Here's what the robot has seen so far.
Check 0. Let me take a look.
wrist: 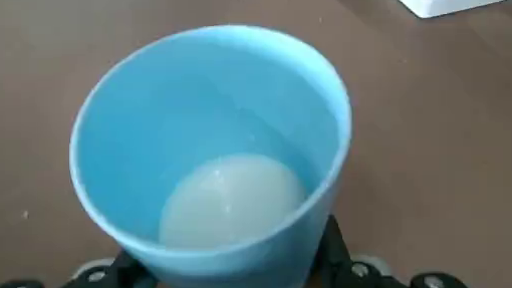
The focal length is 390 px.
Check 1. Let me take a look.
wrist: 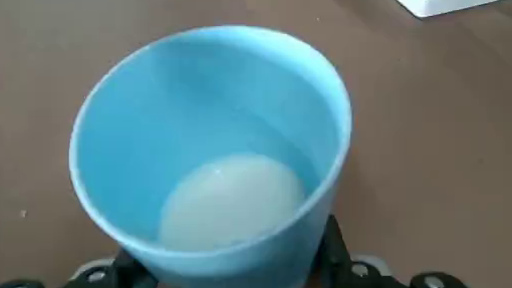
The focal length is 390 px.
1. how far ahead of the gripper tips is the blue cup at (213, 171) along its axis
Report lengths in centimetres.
0.6 centimetres
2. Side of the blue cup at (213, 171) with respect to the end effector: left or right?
left
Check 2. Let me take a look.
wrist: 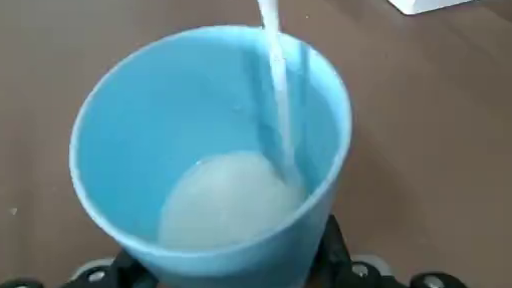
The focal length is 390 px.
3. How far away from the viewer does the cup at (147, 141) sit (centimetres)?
13.3 centimetres
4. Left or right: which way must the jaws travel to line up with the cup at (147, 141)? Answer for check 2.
left
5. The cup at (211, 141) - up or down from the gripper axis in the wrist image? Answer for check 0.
up
